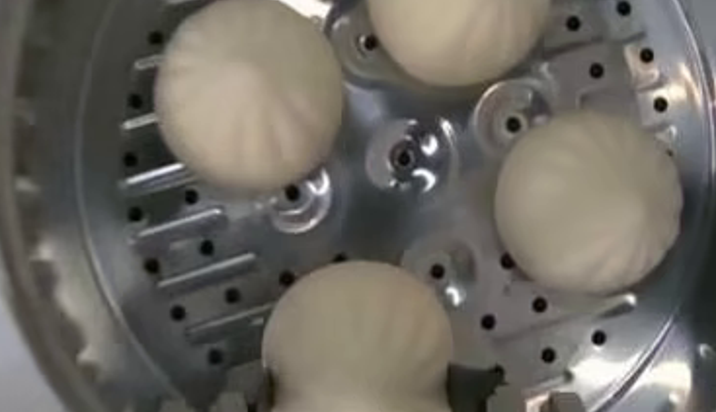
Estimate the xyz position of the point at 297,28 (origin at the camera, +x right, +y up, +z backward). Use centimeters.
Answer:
(-2.3, 6.7, -25.0)

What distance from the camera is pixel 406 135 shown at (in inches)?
11.28

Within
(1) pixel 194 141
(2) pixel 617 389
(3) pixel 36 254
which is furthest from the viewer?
(2) pixel 617 389

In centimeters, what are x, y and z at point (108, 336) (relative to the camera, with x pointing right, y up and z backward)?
(-10.0, -5.2, -25.1)

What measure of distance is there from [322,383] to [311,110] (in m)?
0.102

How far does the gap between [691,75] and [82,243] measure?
0.266m

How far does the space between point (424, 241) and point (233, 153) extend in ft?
0.308

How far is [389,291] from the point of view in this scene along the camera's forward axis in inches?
9.42

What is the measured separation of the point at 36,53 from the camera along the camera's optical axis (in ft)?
0.742

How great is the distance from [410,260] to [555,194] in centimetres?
6.8

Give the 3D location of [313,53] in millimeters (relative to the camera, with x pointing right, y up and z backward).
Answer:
(-17, 58, -249)

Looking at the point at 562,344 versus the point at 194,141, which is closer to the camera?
the point at 194,141

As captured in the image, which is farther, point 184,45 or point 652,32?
point 652,32

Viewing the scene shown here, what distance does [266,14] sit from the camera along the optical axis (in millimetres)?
247

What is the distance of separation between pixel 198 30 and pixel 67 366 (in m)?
0.129

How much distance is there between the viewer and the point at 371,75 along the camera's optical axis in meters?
0.287

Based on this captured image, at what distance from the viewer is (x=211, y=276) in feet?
0.913

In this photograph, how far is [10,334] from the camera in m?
0.407

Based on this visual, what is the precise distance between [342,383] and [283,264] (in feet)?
0.235

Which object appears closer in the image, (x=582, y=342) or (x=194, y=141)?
(x=194, y=141)

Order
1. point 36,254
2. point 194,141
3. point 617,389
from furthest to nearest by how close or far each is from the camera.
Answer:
point 617,389 > point 194,141 > point 36,254

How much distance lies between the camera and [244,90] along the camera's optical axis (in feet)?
0.775

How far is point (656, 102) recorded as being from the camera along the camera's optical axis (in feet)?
0.940
